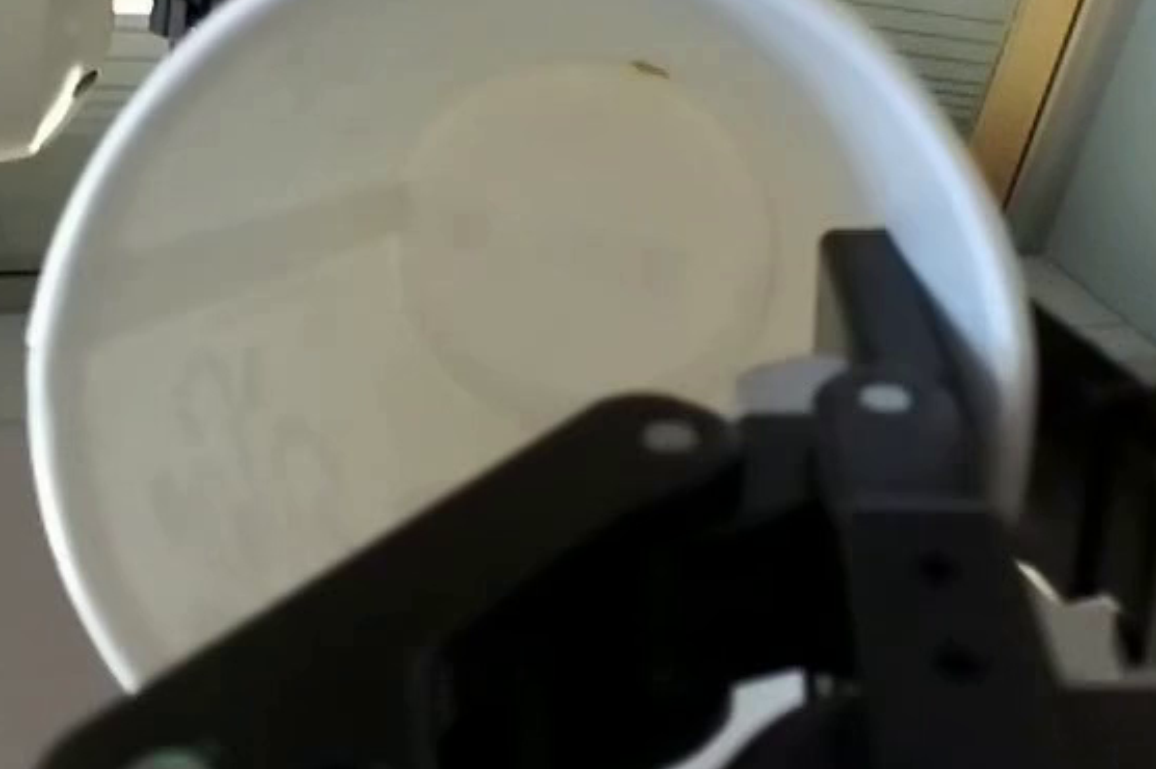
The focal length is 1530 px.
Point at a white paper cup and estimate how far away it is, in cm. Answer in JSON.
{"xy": [477, 177], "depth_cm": 19.6}
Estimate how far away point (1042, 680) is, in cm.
8.7
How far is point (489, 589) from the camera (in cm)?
10.0
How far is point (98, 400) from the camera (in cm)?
16.7
